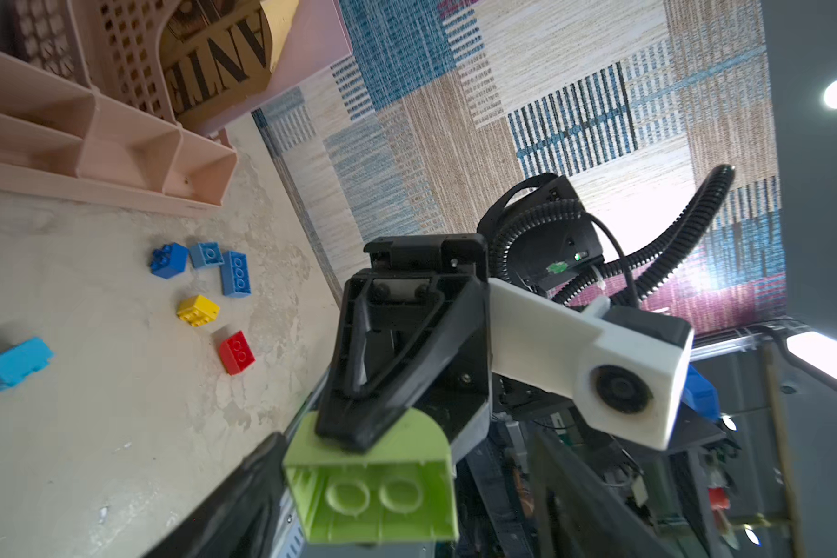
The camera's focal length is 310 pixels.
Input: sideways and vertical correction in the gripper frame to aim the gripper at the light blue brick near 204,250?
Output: Left by 28.9 centimeters; down by 8.4 centimeters.
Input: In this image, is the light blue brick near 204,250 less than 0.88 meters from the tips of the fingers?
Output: Yes.
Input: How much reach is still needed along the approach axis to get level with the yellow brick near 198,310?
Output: 26.1 centimeters.
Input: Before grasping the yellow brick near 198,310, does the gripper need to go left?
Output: Yes.
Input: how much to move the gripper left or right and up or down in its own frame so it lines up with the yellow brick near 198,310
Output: Left by 26.7 centimeters; down by 12.8 centimeters.
